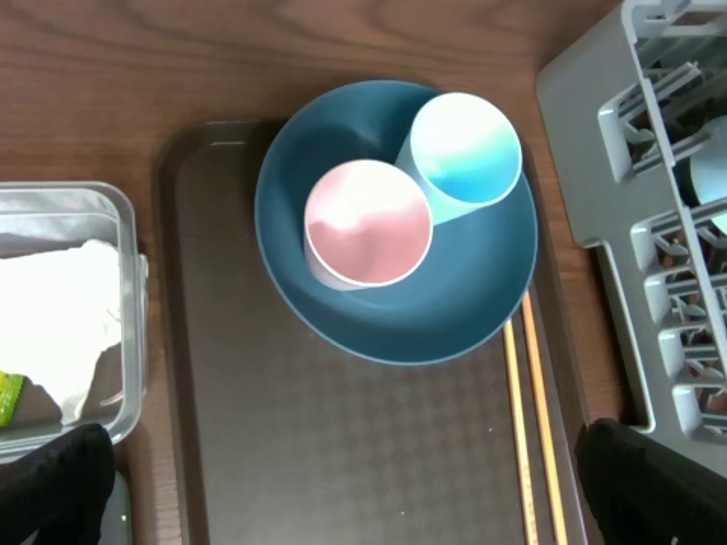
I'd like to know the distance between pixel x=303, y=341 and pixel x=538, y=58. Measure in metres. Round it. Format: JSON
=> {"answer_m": 0.34}
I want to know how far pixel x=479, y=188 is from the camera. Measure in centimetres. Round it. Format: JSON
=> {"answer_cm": 34}
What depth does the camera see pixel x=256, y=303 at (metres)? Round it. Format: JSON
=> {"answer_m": 0.35}
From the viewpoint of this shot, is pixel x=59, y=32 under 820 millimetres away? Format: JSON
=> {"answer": true}
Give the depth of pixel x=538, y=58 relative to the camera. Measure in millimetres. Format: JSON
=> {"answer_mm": 457}
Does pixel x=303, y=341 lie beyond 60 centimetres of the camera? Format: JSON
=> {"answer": false}
